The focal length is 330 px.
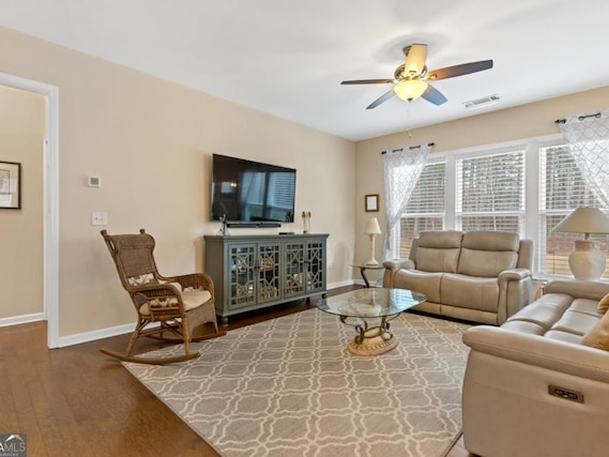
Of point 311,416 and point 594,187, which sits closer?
point 311,416

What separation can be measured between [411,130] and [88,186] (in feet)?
14.5

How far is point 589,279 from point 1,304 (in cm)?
599

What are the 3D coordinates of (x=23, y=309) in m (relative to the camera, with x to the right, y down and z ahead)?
(-3.14, 0.91, 3.62)

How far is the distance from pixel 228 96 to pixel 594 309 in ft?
13.0

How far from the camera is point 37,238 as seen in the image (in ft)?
12.3

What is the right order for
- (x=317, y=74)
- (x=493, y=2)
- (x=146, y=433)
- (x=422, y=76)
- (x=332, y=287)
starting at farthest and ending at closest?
(x=332, y=287)
(x=317, y=74)
(x=422, y=76)
(x=493, y=2)
(x=146, y=433)

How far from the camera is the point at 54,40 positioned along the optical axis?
2.70m

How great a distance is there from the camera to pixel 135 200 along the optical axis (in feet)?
10.6

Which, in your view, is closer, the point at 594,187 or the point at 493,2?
the point at 493,2

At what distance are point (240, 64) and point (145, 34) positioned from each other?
0.82 m

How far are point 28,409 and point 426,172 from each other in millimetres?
5100

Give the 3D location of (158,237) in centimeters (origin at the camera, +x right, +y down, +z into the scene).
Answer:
(-152, 9, 340)

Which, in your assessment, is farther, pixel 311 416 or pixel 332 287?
pixel 332 287

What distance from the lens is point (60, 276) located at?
2796mm

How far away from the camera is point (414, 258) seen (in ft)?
14.8

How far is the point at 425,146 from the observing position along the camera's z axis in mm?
4954

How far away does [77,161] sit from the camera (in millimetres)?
2877

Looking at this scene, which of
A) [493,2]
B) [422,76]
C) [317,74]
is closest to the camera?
[493,2]

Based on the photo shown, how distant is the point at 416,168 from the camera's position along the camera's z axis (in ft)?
16.5

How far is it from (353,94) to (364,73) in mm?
524

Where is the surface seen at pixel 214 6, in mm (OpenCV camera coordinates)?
(-623, -1536, 2260)

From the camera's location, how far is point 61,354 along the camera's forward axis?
2.62 m
